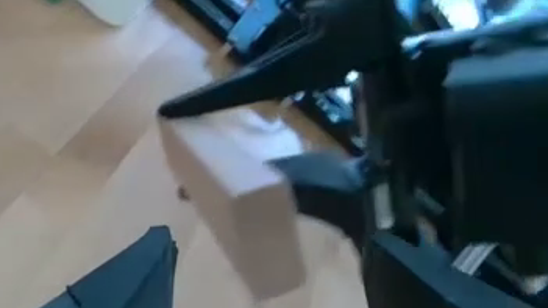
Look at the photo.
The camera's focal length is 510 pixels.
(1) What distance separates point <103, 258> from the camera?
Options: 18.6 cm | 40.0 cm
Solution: 40.0 cm
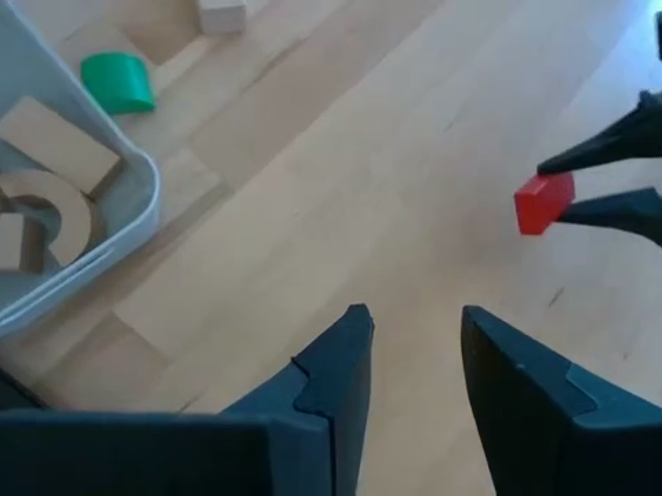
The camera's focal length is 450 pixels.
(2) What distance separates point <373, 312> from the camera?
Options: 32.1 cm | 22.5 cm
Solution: 32.1 cm
